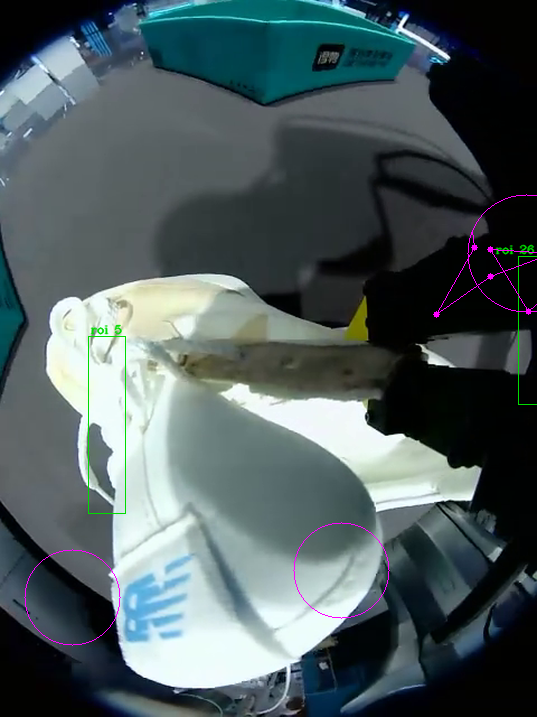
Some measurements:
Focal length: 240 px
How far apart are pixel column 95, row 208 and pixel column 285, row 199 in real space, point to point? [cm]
The distance is about 21.0 cm.
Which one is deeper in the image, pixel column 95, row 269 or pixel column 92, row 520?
Pixel column 92, row 520 lies farther out.
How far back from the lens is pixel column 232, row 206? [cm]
The depth is 19.1 cm.
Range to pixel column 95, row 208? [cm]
18.3 cm from the camera.
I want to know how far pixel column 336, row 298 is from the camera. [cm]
It's about 20.6 cm away.
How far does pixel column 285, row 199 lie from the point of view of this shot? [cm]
It's about 19.2 cm away.
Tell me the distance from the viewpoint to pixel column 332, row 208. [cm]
Around 19.4 cm.
